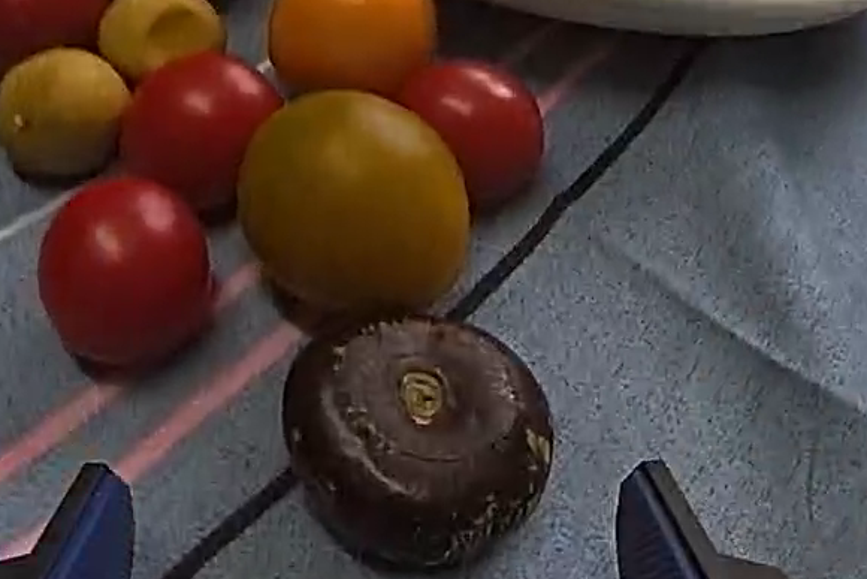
Operator: To place the dark brown round fruit at pixel (417, 430) at the tomato at pixel (127, 274), which direction across the image would it travel, left or right?
Robot: left
Operator: if the fingers only open to 23mm, is the dark brown round fruit at pixel (417, 430) narrow enough for them? Reply YES or NO.
Robot: NO
Operator: Which way, up or down in the image, would the tomato at pixel (127, 274) have to slide to end up at the dark brown round fruit at pixel (417, 430)?
Robot: down
Operator: With an aperture of 40mm, is the gripper too narrow for the tomato at pixel (127, 274)? Reply YES or NO.
Robot: NO
